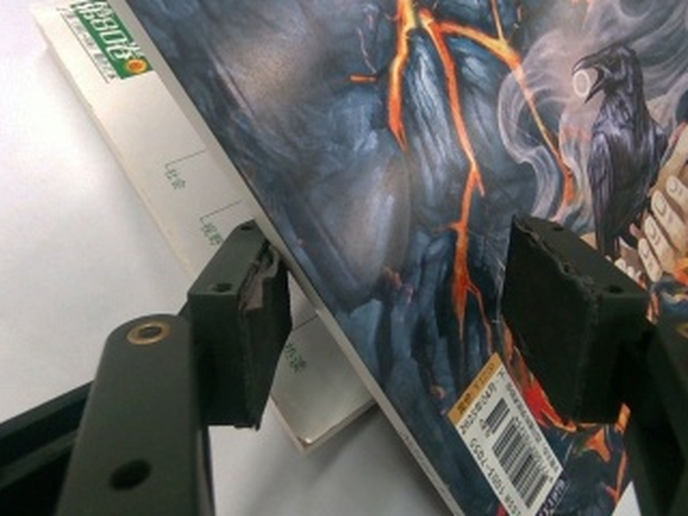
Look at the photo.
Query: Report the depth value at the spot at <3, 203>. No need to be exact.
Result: Approximately 0.16m
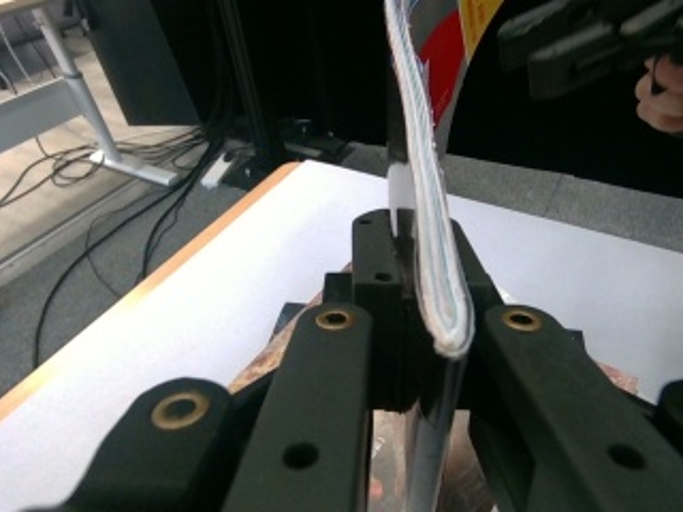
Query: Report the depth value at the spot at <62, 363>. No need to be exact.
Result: Approximately 0.45m
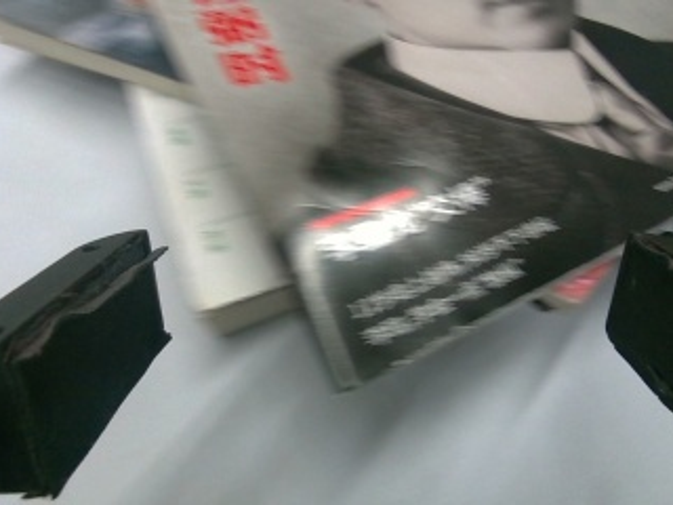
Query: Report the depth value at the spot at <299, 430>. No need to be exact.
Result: Approximately 0.13m
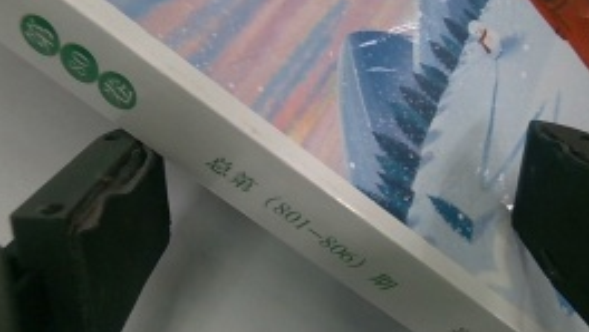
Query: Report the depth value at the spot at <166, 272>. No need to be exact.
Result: Approximately 0.12m
